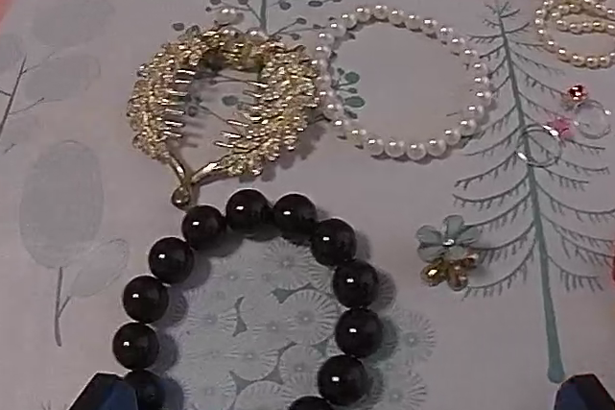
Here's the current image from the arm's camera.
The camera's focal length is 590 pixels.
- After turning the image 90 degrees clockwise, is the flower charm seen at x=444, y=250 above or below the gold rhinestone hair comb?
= below
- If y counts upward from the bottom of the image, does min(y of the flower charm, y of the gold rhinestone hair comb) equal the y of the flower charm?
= yes
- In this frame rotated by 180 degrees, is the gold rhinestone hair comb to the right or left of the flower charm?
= right
